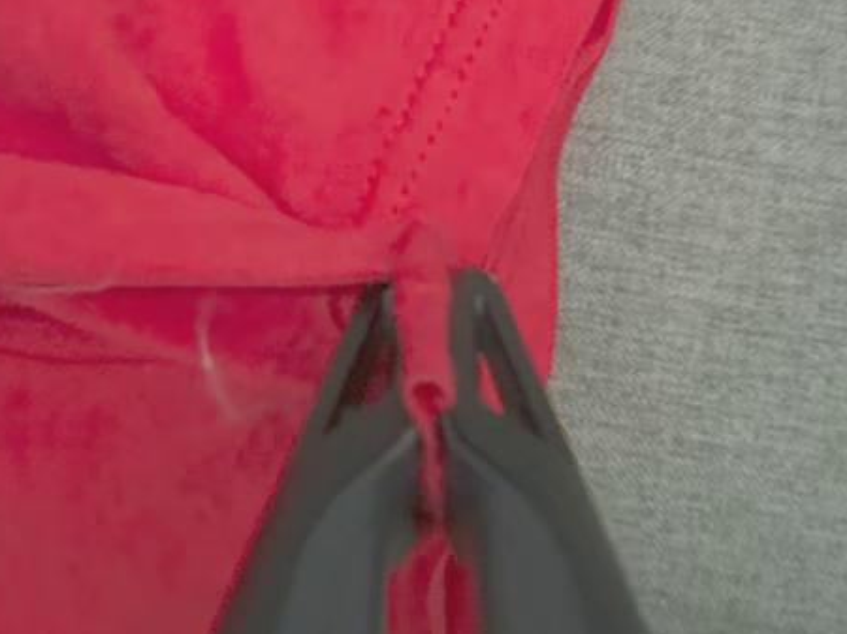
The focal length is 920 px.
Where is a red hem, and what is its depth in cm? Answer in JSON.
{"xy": [494, 79], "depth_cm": 12.6}
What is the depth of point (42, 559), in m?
0.136
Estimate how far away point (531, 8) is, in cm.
12.8
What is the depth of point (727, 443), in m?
0.133
